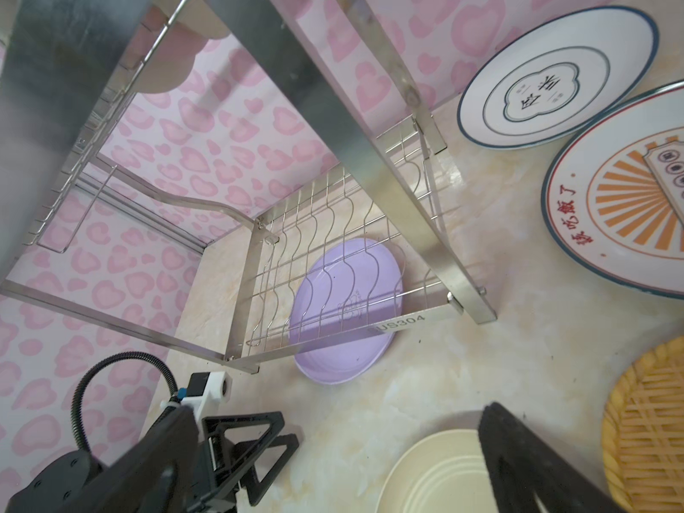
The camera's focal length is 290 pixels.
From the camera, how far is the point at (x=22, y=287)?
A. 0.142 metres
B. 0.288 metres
B
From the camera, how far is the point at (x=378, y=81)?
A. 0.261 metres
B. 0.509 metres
B
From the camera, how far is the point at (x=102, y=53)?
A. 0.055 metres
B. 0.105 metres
B
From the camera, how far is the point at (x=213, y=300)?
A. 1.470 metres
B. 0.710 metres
B
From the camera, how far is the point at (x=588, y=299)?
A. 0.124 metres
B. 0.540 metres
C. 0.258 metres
C
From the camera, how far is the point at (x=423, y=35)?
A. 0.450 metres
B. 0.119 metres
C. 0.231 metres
A
